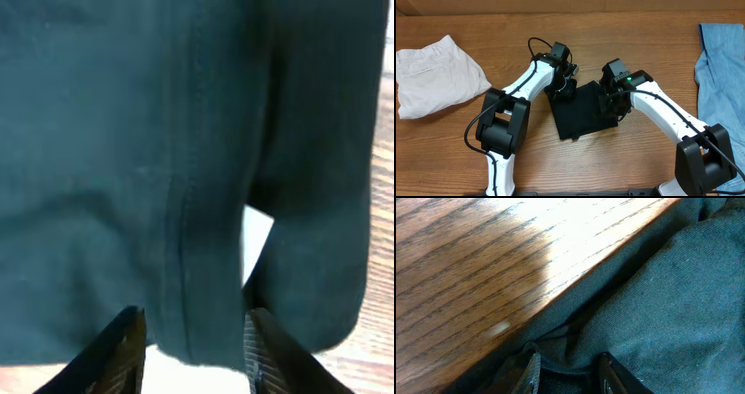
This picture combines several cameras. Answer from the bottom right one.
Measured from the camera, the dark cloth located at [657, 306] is 10.9 centimetres away.
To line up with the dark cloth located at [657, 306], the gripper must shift right.
